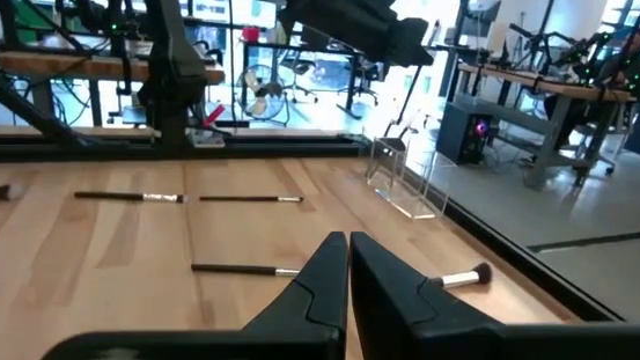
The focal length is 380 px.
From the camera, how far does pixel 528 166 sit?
3398mm

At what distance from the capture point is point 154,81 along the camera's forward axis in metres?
0.57

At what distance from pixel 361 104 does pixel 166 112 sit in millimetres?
4347

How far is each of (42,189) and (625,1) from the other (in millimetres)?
4848

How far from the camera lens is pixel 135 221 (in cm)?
42.8

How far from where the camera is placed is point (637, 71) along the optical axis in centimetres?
305.3

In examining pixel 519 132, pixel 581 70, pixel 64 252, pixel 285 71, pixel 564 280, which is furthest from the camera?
pixel 285 71

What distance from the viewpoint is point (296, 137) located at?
2.457 feet

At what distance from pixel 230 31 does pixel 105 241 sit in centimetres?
352.6

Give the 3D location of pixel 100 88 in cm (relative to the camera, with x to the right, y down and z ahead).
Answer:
(-139.4, -58.0, 237.4)

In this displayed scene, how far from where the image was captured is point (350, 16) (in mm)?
455

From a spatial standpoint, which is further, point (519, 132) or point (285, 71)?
point (285, 71)

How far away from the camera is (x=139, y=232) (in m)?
0.41

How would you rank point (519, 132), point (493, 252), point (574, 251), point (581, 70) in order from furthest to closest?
point (519, 132) > point (581, 70) > point (574, 251) > point (493, 252)

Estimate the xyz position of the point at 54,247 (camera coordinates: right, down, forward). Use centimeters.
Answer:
(-26.3, 6.7, 36.8)

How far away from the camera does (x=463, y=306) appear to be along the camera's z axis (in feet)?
0.21

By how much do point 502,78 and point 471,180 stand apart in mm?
978

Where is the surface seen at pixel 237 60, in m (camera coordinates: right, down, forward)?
(-0.799, -1.159, 3.674)

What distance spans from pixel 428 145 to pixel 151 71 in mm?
3437

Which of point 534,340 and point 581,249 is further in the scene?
point 581,249

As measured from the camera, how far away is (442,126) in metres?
3.60

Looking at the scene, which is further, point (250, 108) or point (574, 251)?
point (250, 108)

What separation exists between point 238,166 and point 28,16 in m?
1.53
